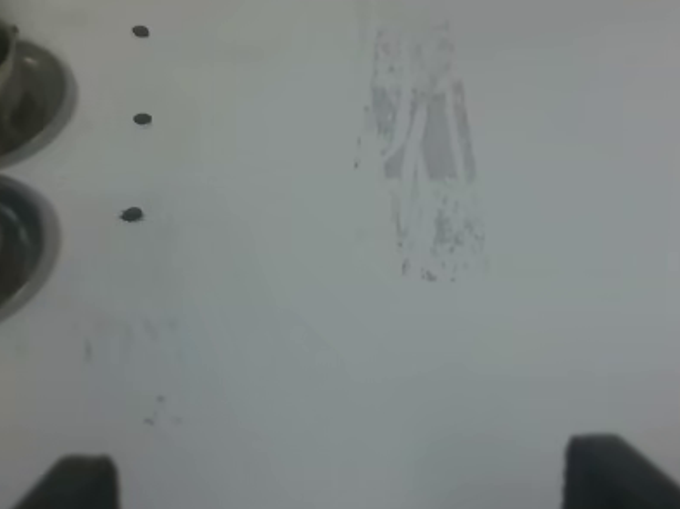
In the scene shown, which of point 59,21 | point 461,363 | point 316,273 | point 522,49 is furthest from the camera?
point 59,21

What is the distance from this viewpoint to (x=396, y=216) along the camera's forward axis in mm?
468

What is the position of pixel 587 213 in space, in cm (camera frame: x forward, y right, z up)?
(46.4, 10.9, 1.8)

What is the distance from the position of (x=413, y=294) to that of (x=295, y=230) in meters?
0.063

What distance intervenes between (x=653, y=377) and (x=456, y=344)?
0.076 m

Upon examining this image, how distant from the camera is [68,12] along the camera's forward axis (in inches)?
22.75

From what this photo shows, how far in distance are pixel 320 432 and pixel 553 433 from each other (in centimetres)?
8.8

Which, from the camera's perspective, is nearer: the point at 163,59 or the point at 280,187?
the point at 280,187

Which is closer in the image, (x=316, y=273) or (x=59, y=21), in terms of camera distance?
(x=316, y=273)

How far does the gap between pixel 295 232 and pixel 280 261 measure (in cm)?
1.8

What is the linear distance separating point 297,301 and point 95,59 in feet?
0.655

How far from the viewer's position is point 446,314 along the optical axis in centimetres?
43.5

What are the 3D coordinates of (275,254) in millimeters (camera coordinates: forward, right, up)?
(459, -29, 0)

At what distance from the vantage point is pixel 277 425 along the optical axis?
0.407 m

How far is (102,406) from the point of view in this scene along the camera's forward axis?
0.417 meters

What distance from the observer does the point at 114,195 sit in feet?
1.601

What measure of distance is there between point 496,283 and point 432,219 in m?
0.043

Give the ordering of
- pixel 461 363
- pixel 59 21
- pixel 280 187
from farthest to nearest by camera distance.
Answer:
pixel 59 21, pixel 280 187, pixel 461 363

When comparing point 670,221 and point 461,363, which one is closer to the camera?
point 461,363

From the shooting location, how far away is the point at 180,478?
1.296ft

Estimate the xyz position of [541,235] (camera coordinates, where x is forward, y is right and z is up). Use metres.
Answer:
(0.458, 0.087, 0.008)

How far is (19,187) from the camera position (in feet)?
1.609

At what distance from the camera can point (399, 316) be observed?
435mm
